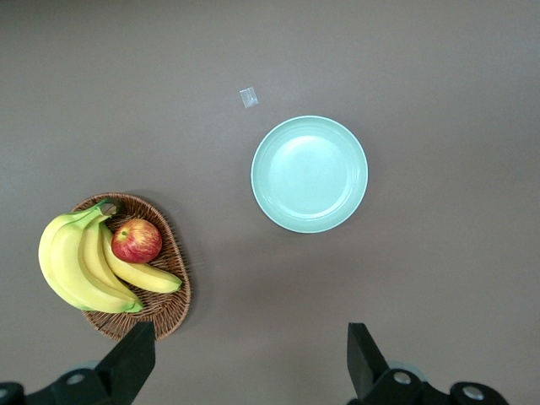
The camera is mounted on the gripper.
Find the pale green plate at <310, 164> in the image. Is the red apple to the right or left of it? Answer in JSON. -> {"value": "left"}
To get to the red apple, does the pale green plate at <310, 164> need to travel up or down in the frame? Answer in JSON. -> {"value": "down"}
If the gripper travels 20 cm the way it's pointing, do its fingertips stop short of the point level with the pale green plate at <310, 164>? Answer in JSON. -> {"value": true}
